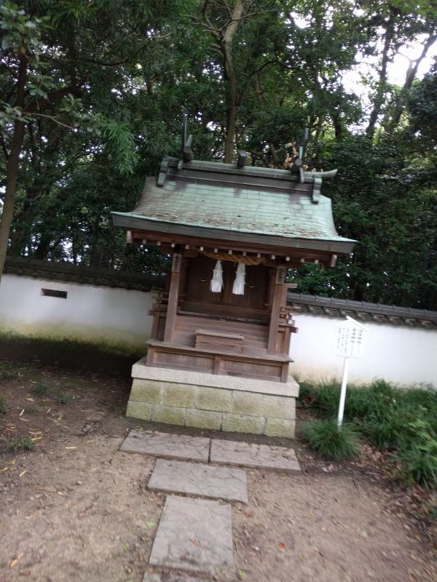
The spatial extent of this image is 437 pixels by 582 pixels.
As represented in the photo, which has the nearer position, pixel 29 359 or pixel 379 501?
pixel 379 501

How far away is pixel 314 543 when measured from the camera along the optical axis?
316 cm

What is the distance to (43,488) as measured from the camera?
346 cm

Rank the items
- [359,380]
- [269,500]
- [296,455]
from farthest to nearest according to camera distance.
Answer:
1. [359,380]
2. [296,455]
3. [269,500]

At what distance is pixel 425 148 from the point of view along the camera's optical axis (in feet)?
30.2

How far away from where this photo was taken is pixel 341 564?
2.92 meters

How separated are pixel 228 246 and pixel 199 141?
542 cm

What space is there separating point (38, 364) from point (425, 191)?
9.72 m

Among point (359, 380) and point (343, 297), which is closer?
point (359, 380)

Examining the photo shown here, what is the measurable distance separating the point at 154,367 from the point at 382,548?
3.39 meters

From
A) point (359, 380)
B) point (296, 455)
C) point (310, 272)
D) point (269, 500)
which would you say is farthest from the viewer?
point (310, 272)

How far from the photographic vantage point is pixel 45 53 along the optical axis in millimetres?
6227

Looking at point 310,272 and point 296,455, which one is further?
point 310,272

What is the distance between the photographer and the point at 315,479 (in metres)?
4.29

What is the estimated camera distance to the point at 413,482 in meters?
4.13

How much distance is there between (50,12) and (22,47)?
123 cm

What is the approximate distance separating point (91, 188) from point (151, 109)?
383 centimetres

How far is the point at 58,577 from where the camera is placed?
246cm

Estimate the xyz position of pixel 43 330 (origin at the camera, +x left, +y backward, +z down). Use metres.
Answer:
(3.54, -7.65, 0.80)

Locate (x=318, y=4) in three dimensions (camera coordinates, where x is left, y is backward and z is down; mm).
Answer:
(-2568, -9703, -7367)

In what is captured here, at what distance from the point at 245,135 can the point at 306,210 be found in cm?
613

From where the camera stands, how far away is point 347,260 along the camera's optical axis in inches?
374

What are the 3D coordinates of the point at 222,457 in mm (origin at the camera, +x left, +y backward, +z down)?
(-48, -4516, 1986)
